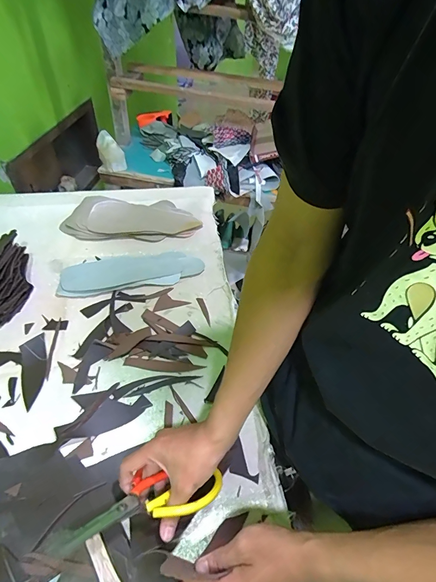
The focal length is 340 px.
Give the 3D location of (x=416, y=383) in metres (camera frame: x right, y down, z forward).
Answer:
(0.153, 0.071, 0.263)

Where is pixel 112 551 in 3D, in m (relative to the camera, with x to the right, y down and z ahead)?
(-0.125, 0.310, 0.404)

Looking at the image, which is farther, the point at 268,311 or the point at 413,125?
the point at 268,311

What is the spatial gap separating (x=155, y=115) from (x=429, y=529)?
140.3cm

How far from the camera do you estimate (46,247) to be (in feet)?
2.470

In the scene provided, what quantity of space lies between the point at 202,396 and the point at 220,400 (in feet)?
0.559

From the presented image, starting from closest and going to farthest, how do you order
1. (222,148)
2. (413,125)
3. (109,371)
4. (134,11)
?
(413,125) < (109,371) < (134,11) < (222,148)

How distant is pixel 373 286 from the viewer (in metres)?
0.256

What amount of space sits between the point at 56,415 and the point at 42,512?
130 mm

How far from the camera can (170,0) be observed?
859 mm

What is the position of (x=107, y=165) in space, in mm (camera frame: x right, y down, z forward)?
(-373, -425, 1145)

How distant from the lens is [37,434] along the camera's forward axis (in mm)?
503

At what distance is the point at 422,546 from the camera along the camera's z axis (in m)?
0.286

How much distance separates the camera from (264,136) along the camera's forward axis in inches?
48.12

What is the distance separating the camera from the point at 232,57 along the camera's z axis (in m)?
1.162

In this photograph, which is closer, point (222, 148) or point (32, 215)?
point (32, 215)

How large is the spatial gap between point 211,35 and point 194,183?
17.64 inches

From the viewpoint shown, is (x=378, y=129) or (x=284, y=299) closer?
(x=378, y=129)

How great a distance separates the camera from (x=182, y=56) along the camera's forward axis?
2.357m

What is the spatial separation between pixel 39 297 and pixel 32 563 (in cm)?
43.7

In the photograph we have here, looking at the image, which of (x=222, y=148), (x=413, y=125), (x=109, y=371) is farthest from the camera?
(x=222, y=148)

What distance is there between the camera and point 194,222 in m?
0.827

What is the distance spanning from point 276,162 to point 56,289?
2.847 feet
